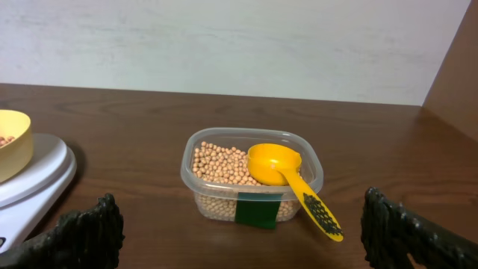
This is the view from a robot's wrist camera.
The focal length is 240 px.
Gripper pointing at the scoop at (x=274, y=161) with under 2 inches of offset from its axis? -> no
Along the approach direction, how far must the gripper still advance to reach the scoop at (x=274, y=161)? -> approximately 17.0 centimeters
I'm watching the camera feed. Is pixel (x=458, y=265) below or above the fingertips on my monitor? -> below
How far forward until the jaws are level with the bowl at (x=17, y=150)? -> approximately 15.8 centimeters
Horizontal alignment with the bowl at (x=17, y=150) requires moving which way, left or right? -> left
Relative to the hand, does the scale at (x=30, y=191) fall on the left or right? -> left
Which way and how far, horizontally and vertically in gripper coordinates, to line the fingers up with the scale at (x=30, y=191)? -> left: 22.9 centimeters, then down: 9.8 centimeters
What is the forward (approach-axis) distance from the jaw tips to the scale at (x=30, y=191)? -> approximately 14.2 centimeters
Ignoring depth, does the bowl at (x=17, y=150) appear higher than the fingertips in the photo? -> yes
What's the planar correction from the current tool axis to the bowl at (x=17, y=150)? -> left: 24.1 centimeters, then down: 5.6 centimeters
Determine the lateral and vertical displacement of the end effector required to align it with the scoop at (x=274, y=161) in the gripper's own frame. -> right: 4.3 centimeters, then down: 7.6 centimeters
